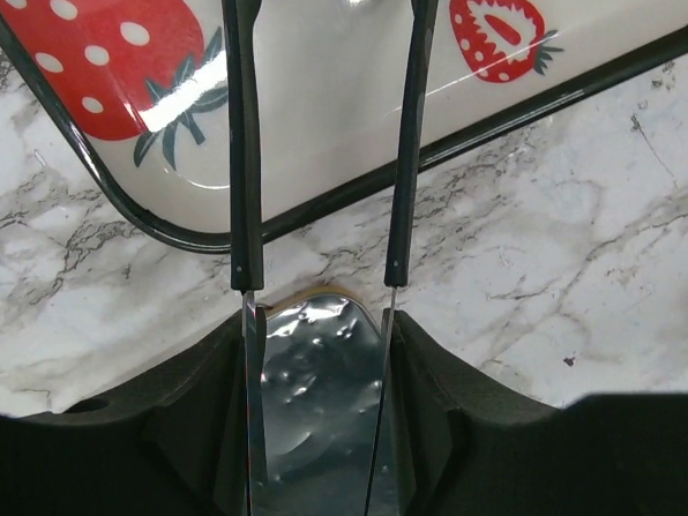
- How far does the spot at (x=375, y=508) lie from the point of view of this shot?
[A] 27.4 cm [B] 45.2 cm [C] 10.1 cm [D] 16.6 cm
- [A]
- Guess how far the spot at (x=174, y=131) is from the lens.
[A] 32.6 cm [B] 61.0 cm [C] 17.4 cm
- [C]
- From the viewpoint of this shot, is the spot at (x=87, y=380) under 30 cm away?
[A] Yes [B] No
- [A]
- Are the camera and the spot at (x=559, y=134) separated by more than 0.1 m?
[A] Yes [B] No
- [A]
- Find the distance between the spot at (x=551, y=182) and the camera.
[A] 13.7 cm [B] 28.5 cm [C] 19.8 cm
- [C]
